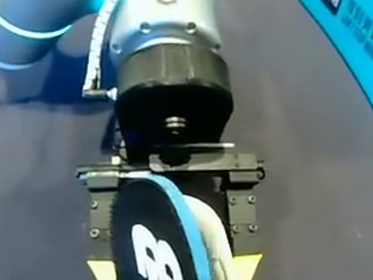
distance camera the partly raised insole at <156, 252>
Round it. Use a full sentence.
The camera is separated from the partly raised insole at <156, 252> by 11 centimetres.

how far the partly raised insole at <156, 252> from the point at <362, 137>
Round it. Use a full sentence.
Measured point to point, the partly raised insole at <156, 252> and the point at <362, 137> are 31 centimetres apart.

From the camera, how far is the point at <252, 272>? Round it. Use a full sentence.
The point at <252, 272> lies at roughly 18 centimetres from the camera.

